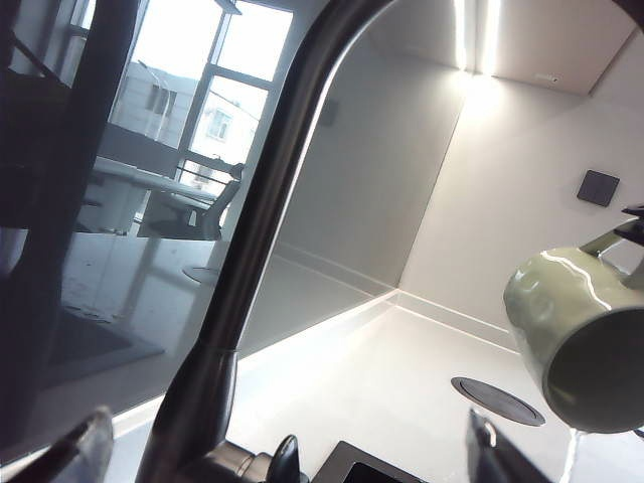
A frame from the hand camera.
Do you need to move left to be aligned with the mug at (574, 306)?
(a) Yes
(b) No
(b) No
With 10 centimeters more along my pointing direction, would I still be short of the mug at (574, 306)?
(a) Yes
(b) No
(a) Yes
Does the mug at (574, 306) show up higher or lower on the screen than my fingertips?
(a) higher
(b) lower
(a) higher
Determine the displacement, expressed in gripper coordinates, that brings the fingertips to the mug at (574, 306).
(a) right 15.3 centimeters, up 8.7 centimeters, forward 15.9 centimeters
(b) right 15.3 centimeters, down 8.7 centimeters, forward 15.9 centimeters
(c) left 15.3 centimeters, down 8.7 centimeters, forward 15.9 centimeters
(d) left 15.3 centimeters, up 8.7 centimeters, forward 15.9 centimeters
(b) right 15.3 centimeters, down 8.7 centimeters, forward 15.9 centimeters
